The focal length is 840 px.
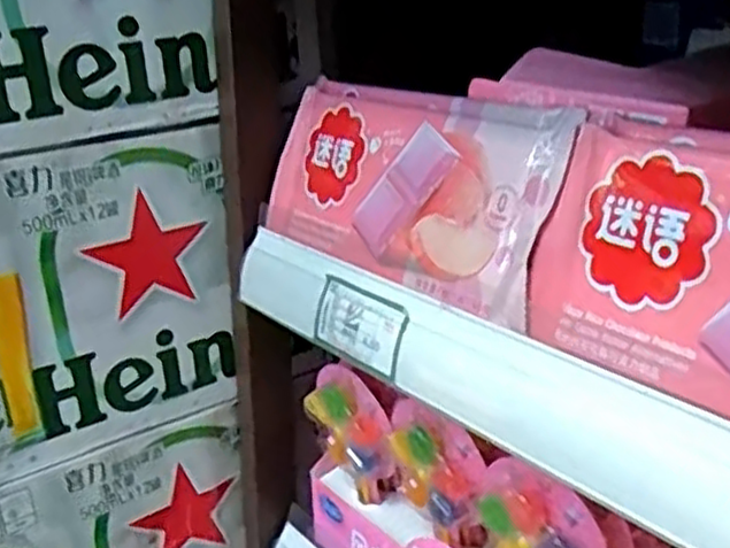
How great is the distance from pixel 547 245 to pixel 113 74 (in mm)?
268

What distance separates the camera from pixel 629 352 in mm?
292

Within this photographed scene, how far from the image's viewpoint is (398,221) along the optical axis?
0.396m

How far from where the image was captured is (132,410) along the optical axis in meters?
0.491

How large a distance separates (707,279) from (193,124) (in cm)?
31.5

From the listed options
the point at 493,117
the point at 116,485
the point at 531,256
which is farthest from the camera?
the point at 116,485

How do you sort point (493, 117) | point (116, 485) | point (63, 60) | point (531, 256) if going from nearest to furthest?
point (531, 256) → point (493, 117) → point (63, 60) → point (116, 485)

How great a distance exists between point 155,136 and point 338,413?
18.8 centimetres

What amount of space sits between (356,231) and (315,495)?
187mm

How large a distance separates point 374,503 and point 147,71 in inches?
10.93

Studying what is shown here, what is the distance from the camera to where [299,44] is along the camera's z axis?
50.6cm

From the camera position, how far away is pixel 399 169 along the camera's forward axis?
15.81 inches

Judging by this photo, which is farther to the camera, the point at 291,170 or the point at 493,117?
the point at 291,170

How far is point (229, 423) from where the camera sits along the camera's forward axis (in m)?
0.534

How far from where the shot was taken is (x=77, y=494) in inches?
18.88

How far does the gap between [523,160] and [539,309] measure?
6.2 centimetres

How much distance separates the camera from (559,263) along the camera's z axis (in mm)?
320

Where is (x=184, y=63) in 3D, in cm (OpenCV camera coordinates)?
(-10.1, -11.8, 47.3)

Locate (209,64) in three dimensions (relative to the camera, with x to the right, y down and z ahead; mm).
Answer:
(-90, -121, 486)

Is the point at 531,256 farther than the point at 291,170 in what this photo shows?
No

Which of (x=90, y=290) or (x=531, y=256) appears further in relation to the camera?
(x=90, y=290)

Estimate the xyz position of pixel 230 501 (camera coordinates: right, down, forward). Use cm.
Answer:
(-8.8, 14.9, 54.9)

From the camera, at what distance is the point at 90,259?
0.455m
